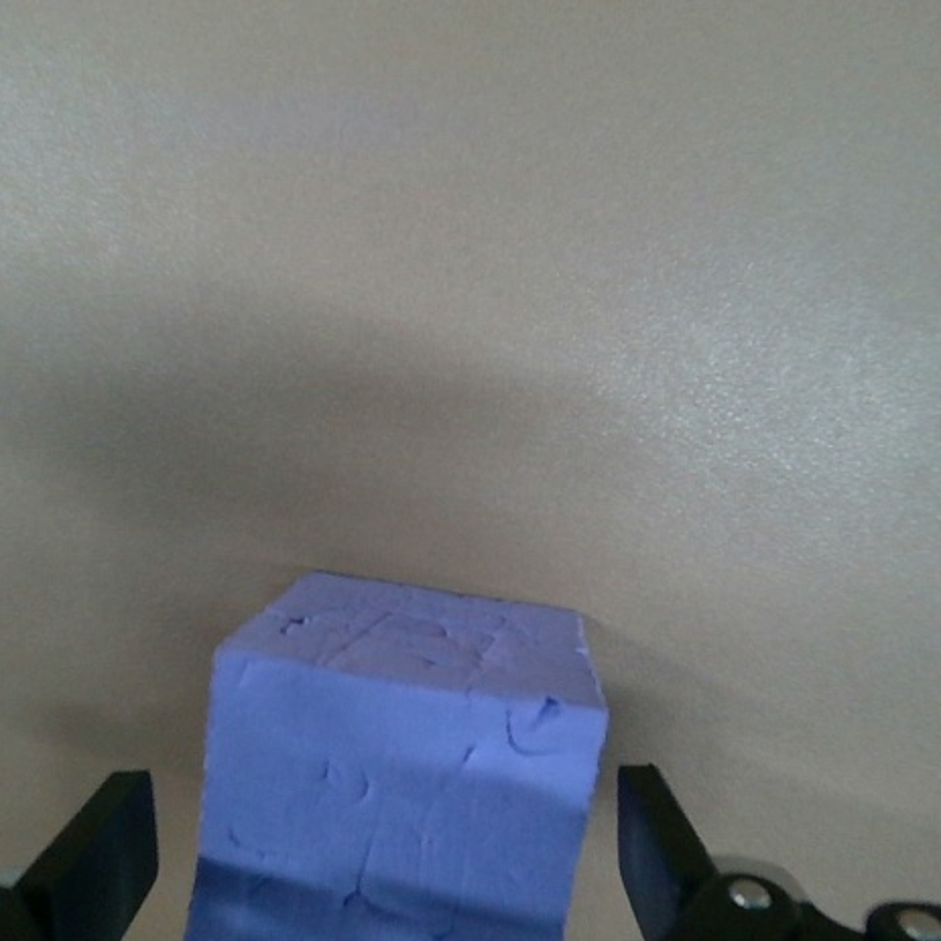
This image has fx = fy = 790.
Prompt: side-to-side offset of the purple block near (395, 795) from fingertips
Answer in mm.
Response: 3 to the right

Prompt: Estimate how far from the lens the purple block near (395, 795) is. Answer in mm. Leave out the unit.
Response: 125

